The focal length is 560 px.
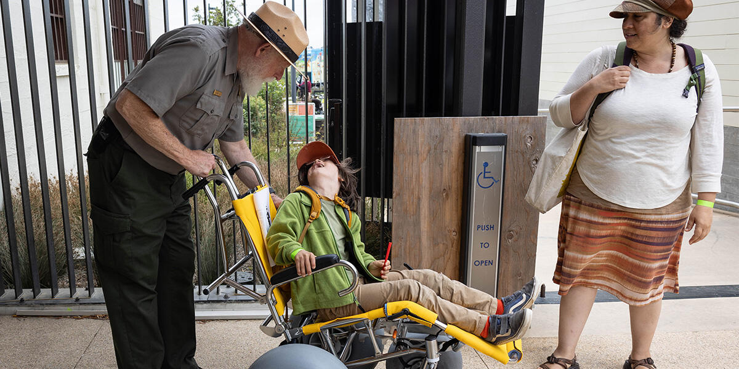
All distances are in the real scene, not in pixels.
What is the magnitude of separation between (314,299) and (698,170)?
1.74m

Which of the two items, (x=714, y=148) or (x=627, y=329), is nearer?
(x=714, y=148)

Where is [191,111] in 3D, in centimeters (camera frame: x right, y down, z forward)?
(-67, -27, 211)

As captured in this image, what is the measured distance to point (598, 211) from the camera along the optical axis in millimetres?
2572

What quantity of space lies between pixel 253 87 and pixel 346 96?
1.37 m

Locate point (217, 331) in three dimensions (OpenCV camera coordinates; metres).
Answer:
(-0.88, 0.85, 3.25)

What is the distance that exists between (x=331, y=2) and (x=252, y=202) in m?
1.99

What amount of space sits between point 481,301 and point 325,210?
29.3 inches

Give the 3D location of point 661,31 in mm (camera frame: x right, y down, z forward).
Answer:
(1217, -637, 2342)

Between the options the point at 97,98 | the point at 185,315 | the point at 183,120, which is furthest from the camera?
the point at 97,98

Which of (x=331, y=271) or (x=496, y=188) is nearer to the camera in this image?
(x=331, y=271)

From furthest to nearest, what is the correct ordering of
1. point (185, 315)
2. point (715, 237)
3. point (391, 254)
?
point (715, 237), point (391, 254), point (185, 315)

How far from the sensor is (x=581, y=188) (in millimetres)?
2635

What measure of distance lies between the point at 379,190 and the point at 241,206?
187 cm

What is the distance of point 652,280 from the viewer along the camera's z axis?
2.59 meters

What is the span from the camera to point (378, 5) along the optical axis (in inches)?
150

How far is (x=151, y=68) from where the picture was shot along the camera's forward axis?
6.27 feet

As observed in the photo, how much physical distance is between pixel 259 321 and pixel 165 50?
75.7 inches

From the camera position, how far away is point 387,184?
3.81m

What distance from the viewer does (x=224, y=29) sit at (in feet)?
7.18

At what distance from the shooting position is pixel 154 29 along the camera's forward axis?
28.8 feet

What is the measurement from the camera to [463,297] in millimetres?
2258
